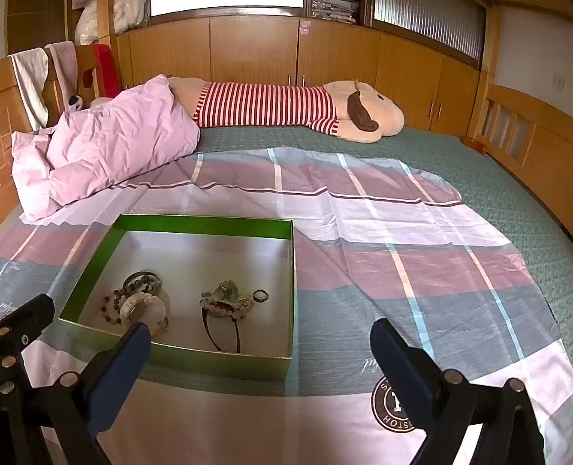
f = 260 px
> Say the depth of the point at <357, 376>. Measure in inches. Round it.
Estimated at 11 in.
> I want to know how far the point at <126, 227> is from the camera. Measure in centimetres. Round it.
Close to 37 cm.
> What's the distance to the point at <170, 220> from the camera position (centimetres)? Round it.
The depth is 37 cm.
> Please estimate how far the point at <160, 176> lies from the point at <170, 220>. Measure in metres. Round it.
They're about 0.30 m apart.
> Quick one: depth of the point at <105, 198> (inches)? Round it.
20 in.
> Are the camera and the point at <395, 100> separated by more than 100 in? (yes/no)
no
